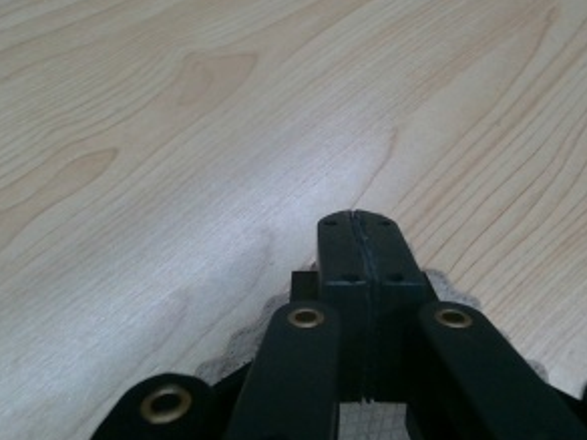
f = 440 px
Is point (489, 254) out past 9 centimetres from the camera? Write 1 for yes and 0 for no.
1
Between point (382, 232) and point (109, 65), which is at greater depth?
point (109, 65)
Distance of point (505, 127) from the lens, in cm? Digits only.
17.2
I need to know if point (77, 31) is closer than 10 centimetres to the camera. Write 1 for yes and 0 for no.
0
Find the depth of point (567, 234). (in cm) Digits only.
15.3
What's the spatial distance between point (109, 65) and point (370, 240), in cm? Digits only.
12.9
